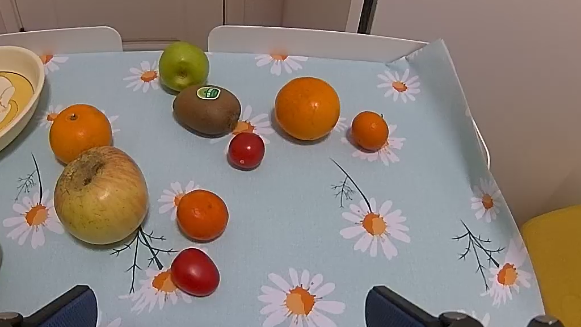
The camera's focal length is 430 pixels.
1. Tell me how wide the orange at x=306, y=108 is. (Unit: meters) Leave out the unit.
0.059
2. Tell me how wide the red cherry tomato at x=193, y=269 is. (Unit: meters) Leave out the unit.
0.035
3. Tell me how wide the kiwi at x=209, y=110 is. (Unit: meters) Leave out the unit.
0.063
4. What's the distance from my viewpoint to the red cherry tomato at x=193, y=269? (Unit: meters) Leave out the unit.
0.289
